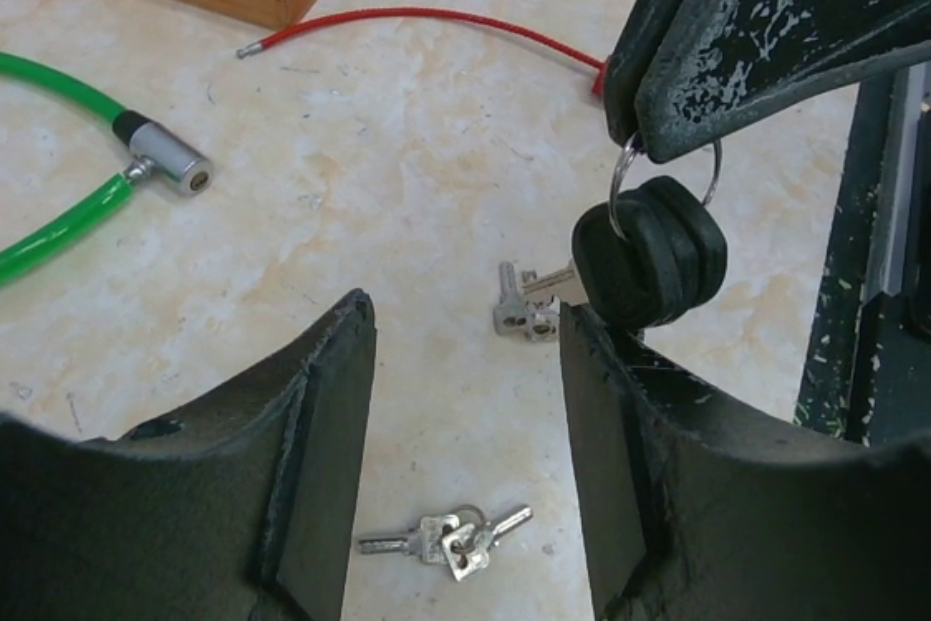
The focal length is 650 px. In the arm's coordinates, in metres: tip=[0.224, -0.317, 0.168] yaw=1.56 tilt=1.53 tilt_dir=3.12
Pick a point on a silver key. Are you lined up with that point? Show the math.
Silver key: at (467, 545)
Where the gripper would land if lowered vertically: (434, 494)
Offset right in the picture: about 0.013 m
Offset up in the picture: about -0.021 m
Picture right, in the arm's axes = (cos(yaw), sin(yaw)) = (cos(1.56), sin(1.56)) = (0.011, 1.000)
Picture up, in the arm's axes = (-sin(yaw), cos(yaw)) = (-1.000, 0.011)
Move = offset right * picture right + offset up * picture up = 0.013 * (0.011, 1.000) + (-0.021) * (-1.000, 0.011) = (0.021, 0.013) m
Goal = tip + move = (0.224, -0.317) + (0.021, 0.013) = (0.245, -0.304) m
Length of the move = sqrt(0.021^2 + 0.013^2) = 0.025 m
Lined up (within 0.02 m)? 0.025 >= 0.02, so no
